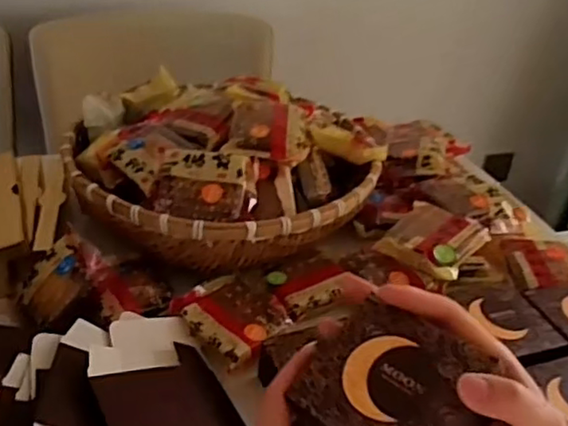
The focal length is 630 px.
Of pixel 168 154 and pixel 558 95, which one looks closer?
pixel 168 154

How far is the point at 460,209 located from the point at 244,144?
26.3 cm

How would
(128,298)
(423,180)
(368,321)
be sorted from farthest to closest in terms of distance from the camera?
(423,180)
(128,298)
(368,321)

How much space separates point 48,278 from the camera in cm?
57.4

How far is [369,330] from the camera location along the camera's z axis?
389mm

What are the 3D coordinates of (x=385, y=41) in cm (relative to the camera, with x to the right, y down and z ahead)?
(25.6, -44.1, 160.6)

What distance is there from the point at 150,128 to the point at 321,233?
0.710ft

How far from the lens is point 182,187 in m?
0.598

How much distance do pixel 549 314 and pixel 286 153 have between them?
28.1 centimetres

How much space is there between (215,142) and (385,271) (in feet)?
0.710

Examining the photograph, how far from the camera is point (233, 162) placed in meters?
0.601

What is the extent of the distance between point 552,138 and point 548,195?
0.148 meters

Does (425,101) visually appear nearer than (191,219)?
No

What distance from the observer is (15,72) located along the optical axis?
1.041 metres

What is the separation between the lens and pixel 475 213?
0.719 metres

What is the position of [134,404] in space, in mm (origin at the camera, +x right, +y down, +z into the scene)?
(-112, 141, 466)

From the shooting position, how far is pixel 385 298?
0.398 m

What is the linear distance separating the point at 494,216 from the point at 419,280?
140 millimetres

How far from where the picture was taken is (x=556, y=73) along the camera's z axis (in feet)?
5.393

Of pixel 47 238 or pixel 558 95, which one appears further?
pixel 558 95

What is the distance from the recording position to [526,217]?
29.76 inches

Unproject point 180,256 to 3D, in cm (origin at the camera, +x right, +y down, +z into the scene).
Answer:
(-10.2, 4.2, 60.6)

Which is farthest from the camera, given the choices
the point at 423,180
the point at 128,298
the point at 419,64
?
the point at 419,64
